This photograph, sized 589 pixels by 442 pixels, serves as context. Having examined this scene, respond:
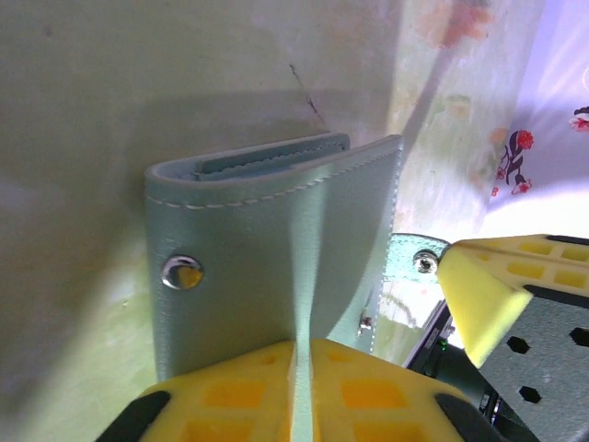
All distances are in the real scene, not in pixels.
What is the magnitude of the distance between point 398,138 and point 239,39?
0.05 metres

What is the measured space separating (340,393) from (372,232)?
5.4cm

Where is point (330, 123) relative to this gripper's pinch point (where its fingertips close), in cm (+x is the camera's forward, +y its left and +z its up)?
(1.5, -1.0, 5.9)

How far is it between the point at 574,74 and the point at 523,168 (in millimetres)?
145

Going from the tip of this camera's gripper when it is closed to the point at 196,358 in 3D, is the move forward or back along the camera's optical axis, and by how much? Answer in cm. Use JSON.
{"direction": "back", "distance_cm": 2.3}

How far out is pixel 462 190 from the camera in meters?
0.34

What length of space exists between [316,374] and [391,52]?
115 mm

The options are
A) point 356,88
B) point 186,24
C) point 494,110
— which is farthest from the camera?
point 494,110

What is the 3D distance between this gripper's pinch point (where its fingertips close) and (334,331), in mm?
16

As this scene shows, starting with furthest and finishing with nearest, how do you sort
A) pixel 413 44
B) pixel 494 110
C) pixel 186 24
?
1. pixel 494 110
2. pixel 413 44
3. pixel 186 24

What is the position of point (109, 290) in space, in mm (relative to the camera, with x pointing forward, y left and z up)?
(63, 33, -12)

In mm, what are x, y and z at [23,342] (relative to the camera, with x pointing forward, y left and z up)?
(54, 41, -18)

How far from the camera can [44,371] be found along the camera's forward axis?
0.06 m

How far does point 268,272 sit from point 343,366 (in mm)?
25

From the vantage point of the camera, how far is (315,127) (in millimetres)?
104

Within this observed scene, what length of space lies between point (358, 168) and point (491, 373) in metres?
0.09

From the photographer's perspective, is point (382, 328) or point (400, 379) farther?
point (382, 328)

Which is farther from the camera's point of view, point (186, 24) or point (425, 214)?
point (425, 214)

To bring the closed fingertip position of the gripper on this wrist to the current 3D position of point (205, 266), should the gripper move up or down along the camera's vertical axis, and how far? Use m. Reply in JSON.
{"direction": "up", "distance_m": 0.021}

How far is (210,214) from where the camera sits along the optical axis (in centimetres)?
6.2

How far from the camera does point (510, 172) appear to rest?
586 mm

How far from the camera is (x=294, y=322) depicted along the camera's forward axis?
8.8cm

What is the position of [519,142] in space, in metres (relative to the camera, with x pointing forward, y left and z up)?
(0.565, -0.355, 0.124)

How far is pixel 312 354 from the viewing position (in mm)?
81

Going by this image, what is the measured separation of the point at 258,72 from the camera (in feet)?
0.26

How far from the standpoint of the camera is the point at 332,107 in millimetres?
108

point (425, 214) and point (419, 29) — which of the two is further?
point (425, 214)
